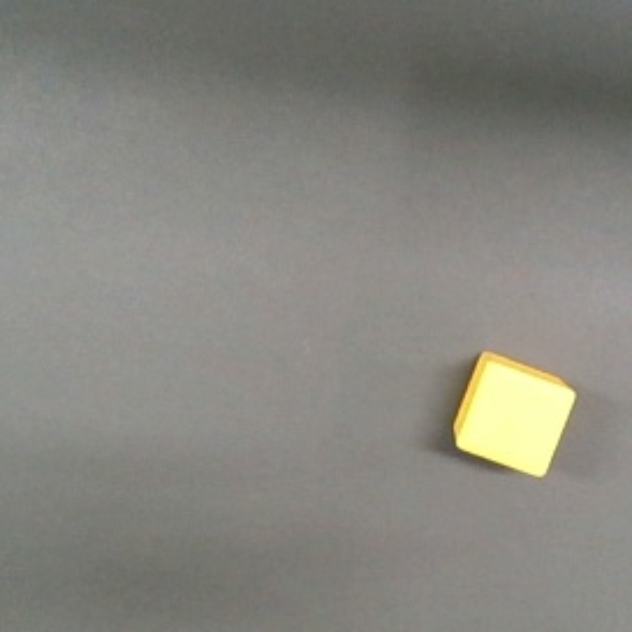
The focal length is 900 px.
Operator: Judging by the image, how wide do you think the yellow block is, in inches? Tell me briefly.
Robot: 2.1 in, roughly.
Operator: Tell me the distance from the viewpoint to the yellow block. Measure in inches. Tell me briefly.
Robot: 18.5 in, roughly.
